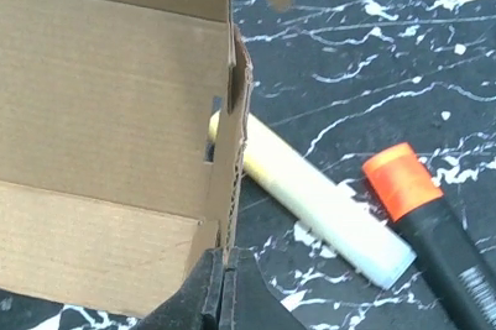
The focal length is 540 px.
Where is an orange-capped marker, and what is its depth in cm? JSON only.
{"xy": [439, 247], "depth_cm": 24.1}
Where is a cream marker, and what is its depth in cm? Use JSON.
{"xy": [309, 204], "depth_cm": 25.0}
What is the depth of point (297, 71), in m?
0.30
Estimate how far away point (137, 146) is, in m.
0.22
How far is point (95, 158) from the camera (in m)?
0.22
